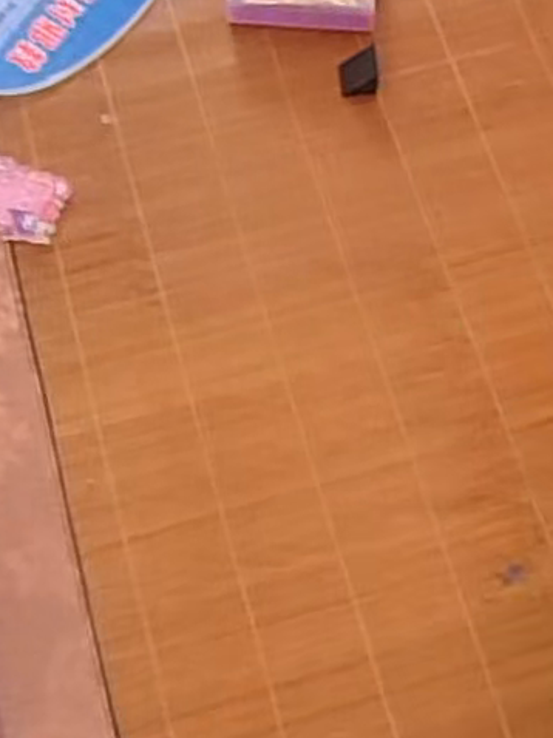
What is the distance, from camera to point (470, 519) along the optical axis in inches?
20.85

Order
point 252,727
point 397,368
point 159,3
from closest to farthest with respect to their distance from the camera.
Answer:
point 252,727 < point 397,368 < point 159,3

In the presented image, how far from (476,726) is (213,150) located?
0.366 metres

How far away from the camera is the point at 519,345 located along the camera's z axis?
55.5cm

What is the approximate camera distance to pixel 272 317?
1.860 feet

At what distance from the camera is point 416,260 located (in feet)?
1.886

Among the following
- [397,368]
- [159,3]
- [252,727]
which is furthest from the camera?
[159,3]

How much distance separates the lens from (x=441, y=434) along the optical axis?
54.3 centimetres

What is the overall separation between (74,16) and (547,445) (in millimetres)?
404

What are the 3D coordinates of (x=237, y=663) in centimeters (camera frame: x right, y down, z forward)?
(-2.0, 15.2, 50.7)

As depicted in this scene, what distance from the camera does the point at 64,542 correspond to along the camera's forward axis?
1.729 feet

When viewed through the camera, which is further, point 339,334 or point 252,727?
point 339,334

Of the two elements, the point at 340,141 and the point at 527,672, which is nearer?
the point at 527,672

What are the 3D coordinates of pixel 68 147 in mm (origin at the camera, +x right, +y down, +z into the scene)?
(-131, -140, 605)

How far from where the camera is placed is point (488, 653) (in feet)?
1.667

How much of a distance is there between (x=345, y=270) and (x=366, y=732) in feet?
0.838

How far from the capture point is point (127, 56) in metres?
0.622

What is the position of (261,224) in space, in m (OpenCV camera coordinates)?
(-0.009, -0.089, 0.585)

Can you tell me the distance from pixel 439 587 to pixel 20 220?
0.324 meters

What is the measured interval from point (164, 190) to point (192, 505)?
0.650 ft

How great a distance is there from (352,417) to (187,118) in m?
0.222

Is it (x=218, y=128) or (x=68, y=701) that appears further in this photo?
(x=218, y=128)

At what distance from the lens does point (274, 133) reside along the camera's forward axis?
605mm
